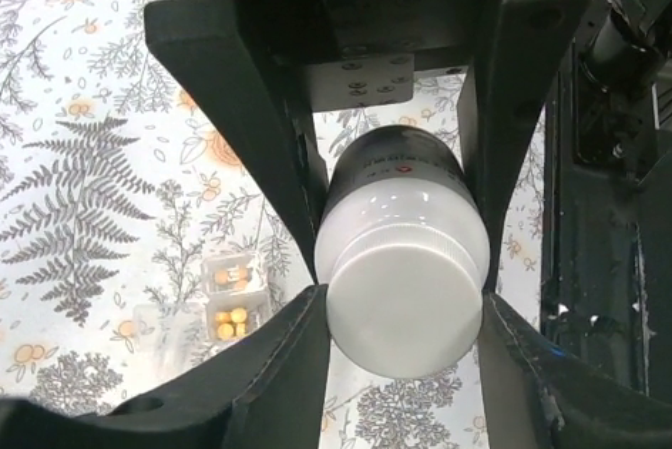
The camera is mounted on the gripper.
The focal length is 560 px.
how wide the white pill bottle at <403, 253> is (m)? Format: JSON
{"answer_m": 0.048}
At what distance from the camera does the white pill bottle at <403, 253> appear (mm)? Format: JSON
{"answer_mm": 131}
